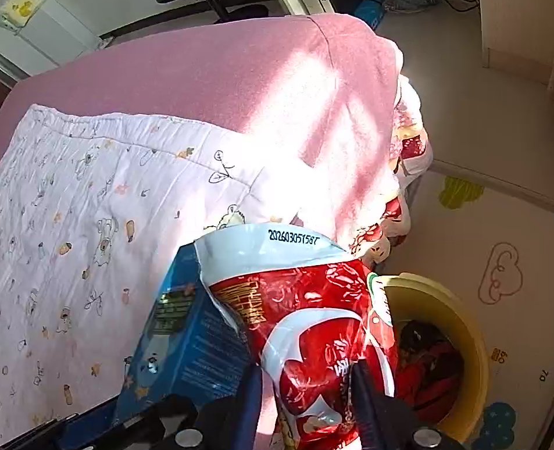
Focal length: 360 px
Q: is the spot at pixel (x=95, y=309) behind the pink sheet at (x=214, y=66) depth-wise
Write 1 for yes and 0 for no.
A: 0
